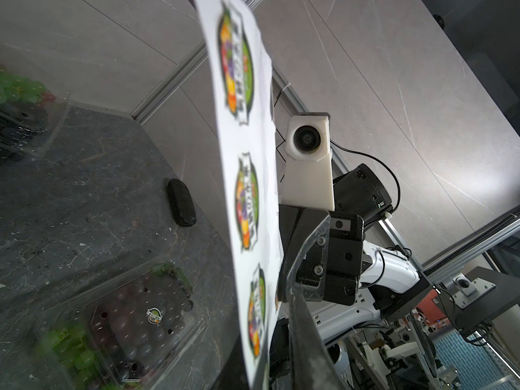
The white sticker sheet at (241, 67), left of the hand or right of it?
left
